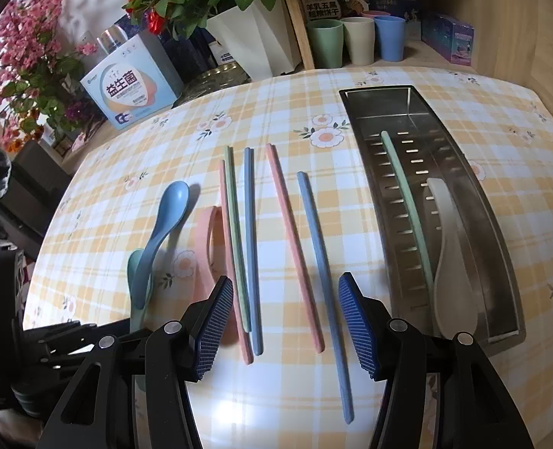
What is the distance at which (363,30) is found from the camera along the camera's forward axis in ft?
1.055

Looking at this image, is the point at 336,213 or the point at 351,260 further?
the point at 336,213

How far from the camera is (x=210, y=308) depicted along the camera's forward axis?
0.085 m

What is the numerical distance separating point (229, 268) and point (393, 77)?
38.7 centimetres

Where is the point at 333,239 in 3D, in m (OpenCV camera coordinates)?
(0.048, 0.013, 0.194)

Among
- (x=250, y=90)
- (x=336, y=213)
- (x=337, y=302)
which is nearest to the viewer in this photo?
(x=337, y=302)

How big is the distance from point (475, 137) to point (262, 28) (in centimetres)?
38.5

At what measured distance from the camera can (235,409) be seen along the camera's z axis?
0.461 ft

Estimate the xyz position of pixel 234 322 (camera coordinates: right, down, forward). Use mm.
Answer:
(-34, 80, 179)

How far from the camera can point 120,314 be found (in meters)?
0.213

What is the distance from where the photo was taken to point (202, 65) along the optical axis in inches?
22.61

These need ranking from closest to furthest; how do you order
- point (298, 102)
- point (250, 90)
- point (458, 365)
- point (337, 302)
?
point (458, 365), point (337, 302), point (298, 102), point (250, 90)

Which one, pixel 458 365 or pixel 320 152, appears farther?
pixel 320 152

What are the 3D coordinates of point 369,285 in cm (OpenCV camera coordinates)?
(7.0, 4.7, 16.6)

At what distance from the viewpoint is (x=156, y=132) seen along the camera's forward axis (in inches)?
16.18

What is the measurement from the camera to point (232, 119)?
1.116ft

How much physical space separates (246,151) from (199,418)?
0.936ft

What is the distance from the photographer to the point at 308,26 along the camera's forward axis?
33.2 cm

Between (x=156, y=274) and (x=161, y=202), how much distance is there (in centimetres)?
8.3

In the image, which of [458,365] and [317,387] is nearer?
[458,365]

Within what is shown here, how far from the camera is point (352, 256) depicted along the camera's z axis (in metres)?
0.182

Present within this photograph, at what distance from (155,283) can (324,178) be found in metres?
0.205

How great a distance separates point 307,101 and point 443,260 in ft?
0.921
